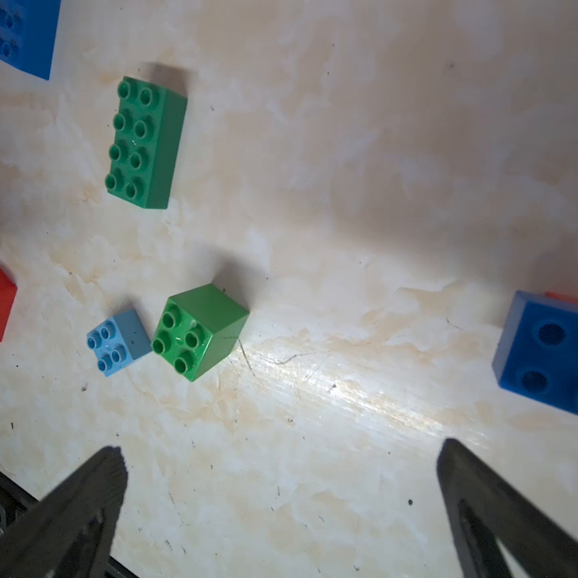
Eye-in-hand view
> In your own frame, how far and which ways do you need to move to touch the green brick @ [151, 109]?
Travel 7.3 cm to the left, 8.6 cm up and 13.6 cm forward.
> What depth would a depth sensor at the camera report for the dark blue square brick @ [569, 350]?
The depth is 10.7 cm.
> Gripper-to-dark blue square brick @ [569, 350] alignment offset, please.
Move 9.5 cm to the right and 2.0 cm up to align with the dark blue square brick @ [569, 350].
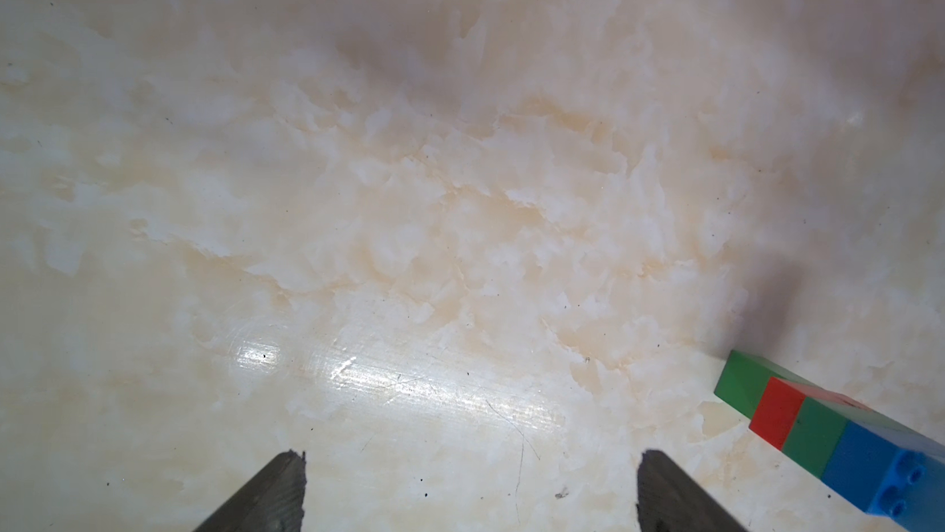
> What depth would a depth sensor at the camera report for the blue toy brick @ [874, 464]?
The depth is 16.7 cm.
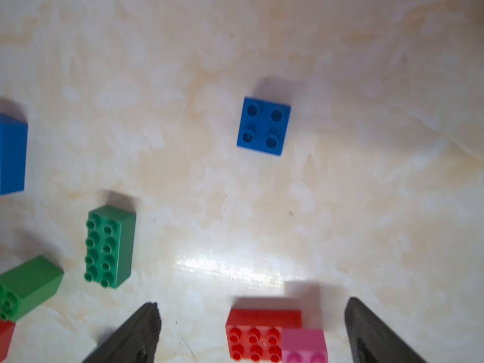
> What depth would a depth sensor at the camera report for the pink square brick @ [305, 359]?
The depth is 15.9 cm.
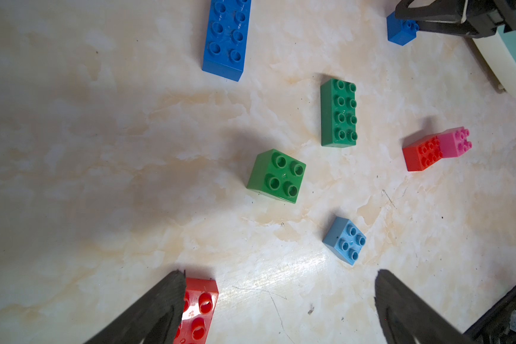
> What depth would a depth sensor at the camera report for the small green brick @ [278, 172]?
The depth is 15.1 cm.
